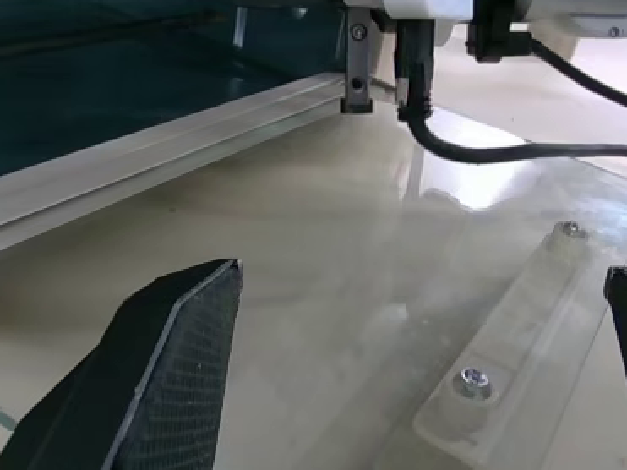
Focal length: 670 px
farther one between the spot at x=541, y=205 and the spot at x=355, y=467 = spot at x=541, y=205
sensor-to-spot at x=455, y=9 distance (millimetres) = 210
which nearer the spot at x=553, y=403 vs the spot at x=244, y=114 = spot at x=553, y=403
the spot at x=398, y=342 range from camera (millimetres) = 224
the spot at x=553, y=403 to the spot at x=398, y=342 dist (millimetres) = 54
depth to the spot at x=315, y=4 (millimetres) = 240
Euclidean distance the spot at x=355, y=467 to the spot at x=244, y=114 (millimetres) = 132
